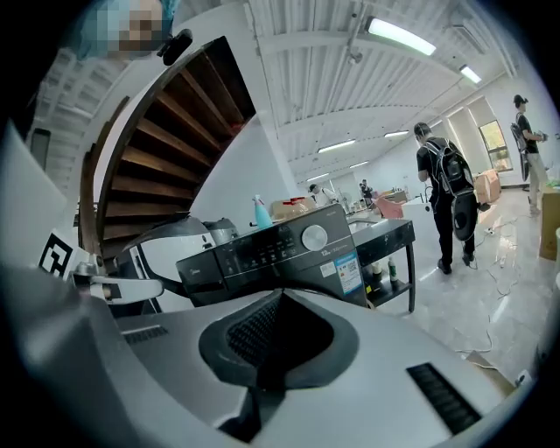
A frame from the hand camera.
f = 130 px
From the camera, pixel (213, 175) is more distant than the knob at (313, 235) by 144.3cm.
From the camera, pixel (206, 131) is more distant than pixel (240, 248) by 98.3cm.
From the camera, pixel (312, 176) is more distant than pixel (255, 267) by 504.6cm.
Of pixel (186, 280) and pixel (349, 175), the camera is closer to pixel (186, 280).
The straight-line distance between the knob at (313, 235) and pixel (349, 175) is 690.9cm.
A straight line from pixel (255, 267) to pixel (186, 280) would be 27.7cm long.
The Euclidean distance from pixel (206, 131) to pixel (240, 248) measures 179.4cm.
